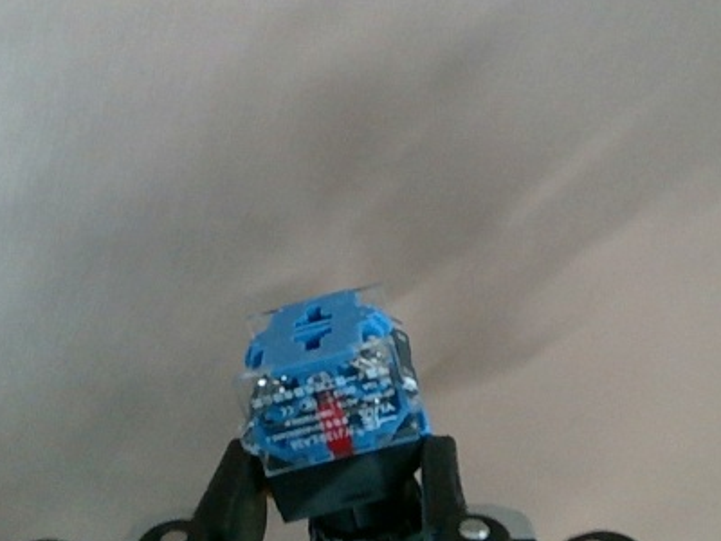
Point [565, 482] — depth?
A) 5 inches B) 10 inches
B
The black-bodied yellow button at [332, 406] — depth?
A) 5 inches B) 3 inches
A
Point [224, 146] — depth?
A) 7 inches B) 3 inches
A
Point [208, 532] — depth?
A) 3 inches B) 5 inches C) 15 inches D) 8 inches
B
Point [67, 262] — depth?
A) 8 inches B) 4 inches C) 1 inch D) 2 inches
A
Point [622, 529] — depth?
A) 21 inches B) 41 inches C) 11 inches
C
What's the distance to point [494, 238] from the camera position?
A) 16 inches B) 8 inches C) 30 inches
B
